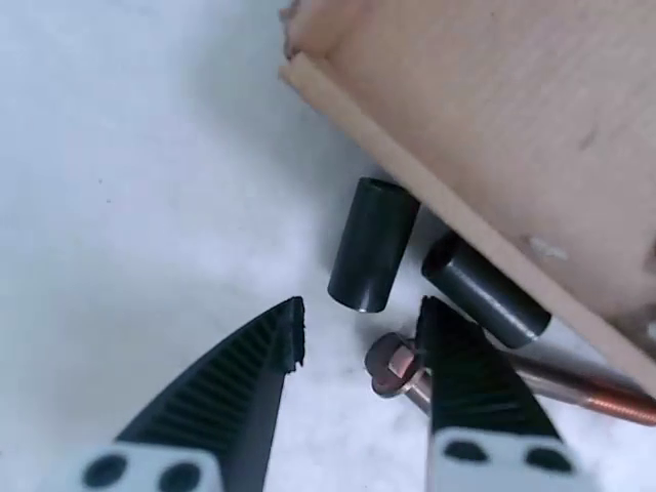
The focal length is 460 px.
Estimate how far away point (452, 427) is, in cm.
8.0
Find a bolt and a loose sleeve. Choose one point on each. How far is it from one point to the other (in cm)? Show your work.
Bolt: pixel (392, 366), depth ≈ 15.1 cm
Loose sleeve: pixel (374, 243), depth ≈ 13.8 cm
Difference in the image plane ≈ 4.1 cm
Depth difference = 15.1 − 13.8 = 1.3 cm
Distance = √(difference in the image plane² + depth difference²) = √(4.1² + 1.3²) = 4.3 cm
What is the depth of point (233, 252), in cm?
16.1
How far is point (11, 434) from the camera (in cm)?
18.5
